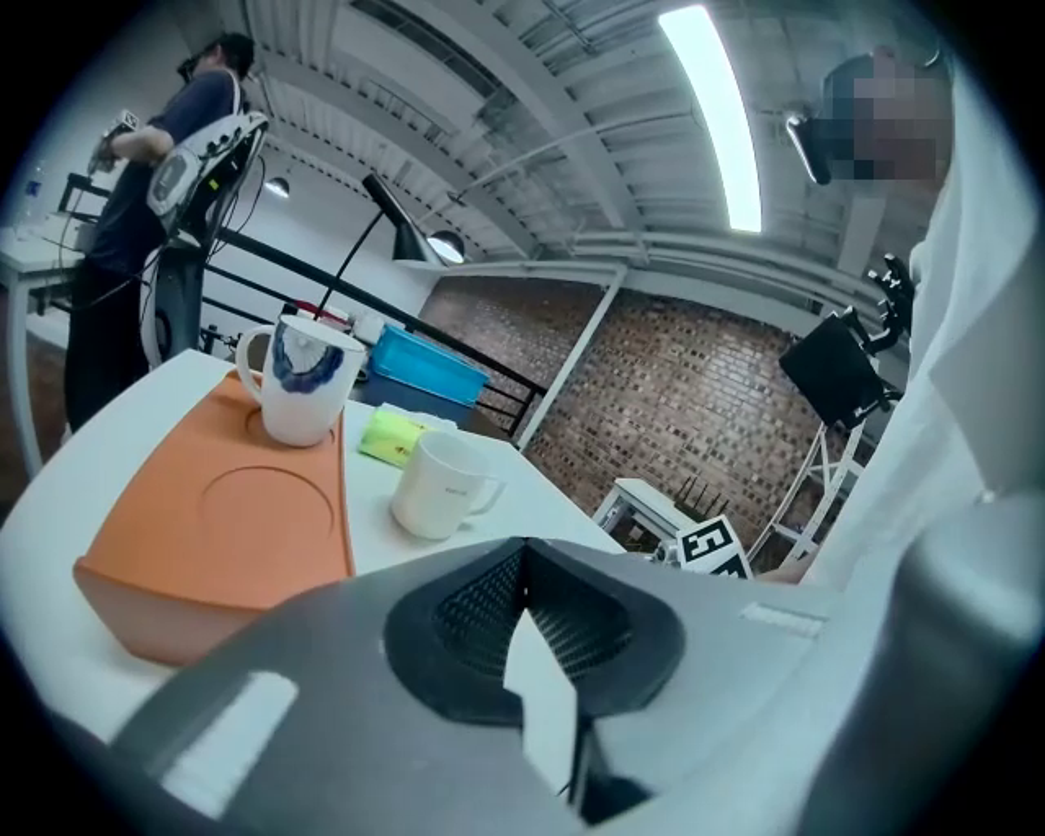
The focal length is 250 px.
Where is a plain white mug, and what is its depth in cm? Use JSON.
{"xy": [444, 477], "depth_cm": 22.9}
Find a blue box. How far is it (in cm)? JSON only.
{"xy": [404, 358], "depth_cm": 75.9}
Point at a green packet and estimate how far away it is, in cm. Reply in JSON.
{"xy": [389, 436], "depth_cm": 32.7}
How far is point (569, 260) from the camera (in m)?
3.027
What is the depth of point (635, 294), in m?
2.313
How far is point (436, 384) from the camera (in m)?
0.860
